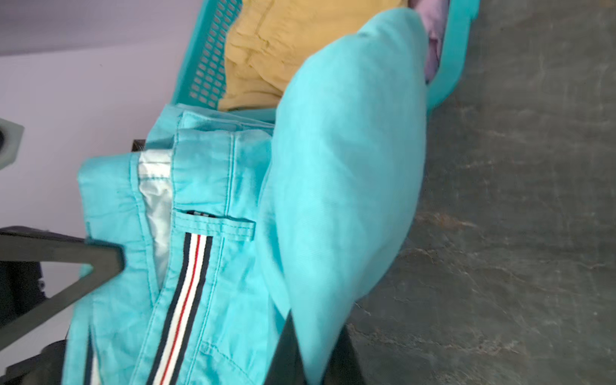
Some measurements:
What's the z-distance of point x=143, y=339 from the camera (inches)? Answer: about 6.8 inches
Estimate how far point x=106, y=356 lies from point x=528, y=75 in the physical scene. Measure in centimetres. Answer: about 37.3 centimetres
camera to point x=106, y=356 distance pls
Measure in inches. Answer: about 6.4 inches
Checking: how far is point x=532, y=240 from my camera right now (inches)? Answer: about 7.6 inches
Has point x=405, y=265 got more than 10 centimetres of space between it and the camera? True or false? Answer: true
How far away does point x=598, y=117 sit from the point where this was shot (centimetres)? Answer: about 18.7 centimetres
